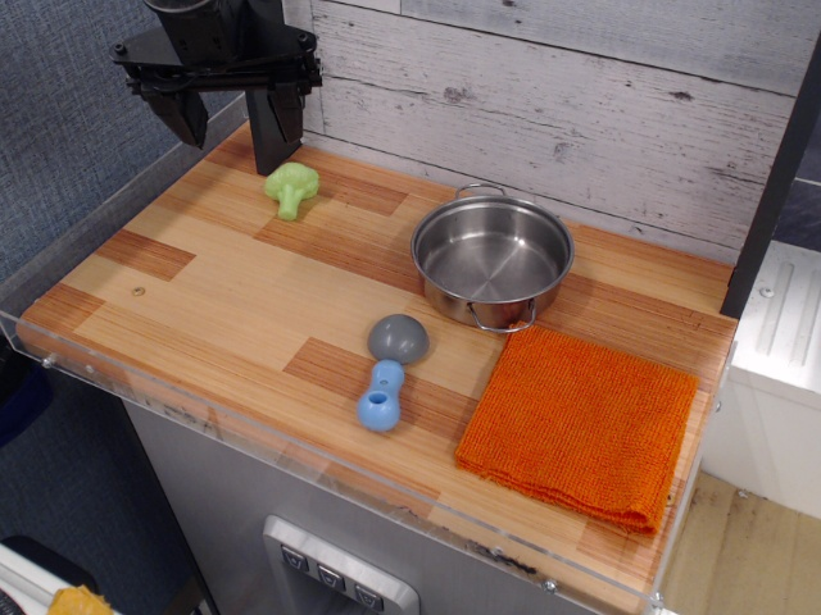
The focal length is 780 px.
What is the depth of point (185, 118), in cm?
41.6
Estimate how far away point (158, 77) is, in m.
0.395
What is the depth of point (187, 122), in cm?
42.0
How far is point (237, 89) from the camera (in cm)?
40.5
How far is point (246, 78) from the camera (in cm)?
39.8
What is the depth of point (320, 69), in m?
0.398
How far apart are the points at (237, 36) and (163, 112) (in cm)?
6.2
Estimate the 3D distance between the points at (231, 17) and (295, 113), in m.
0.059
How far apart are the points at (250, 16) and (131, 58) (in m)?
0.062
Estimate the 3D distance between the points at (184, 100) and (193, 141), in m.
0.027
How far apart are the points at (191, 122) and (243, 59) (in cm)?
6.4
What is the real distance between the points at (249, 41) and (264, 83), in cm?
2.4
